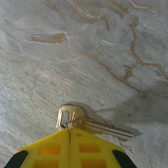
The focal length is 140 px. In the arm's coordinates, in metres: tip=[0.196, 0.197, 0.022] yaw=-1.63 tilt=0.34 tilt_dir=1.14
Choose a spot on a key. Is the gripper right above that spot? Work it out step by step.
Key: pixel (79, 120)
Spot straight below the gripper: (73, 129)
Gap right in the image ≈ 0.005 m
Gap up in the image ≈ 0.007 m
Image right, in the arm's axes = (cos(yaw), sin(yaw)) = (cos(-1.63), sin(-1.63)) = (-0.059, -0.998)
Image up, in the arm's axes = (-sin(yaw), cos(yaw)) = (0.998, -0.059)
Move = gap right × image right + gap up × image up = 0.005 × (-0.059, -0.998) + 0.007 × (0.998, -0.059) = (0.007, -0.005) m
Goal = tip + move = (0.196, 0.197) + (0.007, -0.005) = (0.203, 0.192) m
Distance to move = √(0.007² + (-0.005)²) = 0.009 m
Lined up (within 0.02 m)? 0.009 < 0.02, so yes
